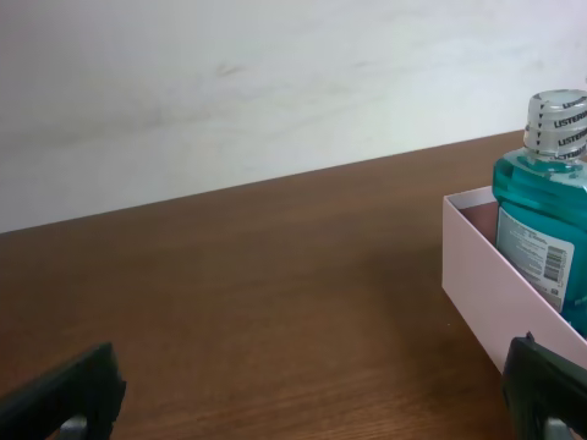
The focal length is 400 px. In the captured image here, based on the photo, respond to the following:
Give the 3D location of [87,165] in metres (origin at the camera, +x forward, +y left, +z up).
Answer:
(0.588, 0.297, 0.079)

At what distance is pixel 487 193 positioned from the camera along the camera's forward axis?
303 mm

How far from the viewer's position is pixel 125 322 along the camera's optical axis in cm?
39.4

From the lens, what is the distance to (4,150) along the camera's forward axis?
22.35 inches

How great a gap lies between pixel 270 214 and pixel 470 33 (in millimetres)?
375

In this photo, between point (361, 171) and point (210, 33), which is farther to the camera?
point (361, 171)

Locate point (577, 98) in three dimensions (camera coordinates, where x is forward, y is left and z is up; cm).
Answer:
(20.0, -15.0, 6.4)

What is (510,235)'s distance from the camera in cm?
26.0

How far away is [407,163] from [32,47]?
518 millimetres

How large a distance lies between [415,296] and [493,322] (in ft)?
0.300

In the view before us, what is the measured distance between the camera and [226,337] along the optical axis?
349mm

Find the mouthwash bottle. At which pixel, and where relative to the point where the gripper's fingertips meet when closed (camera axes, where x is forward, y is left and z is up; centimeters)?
(541, 226), offset (13.8, -14.7, 3.0)

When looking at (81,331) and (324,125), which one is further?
(324,125)

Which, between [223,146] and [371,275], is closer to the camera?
[371,275]

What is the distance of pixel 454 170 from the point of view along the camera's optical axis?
53.8 centimetres

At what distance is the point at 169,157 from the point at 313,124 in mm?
217

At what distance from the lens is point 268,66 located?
54.2 cm

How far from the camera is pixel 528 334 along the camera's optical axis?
0.703 ft
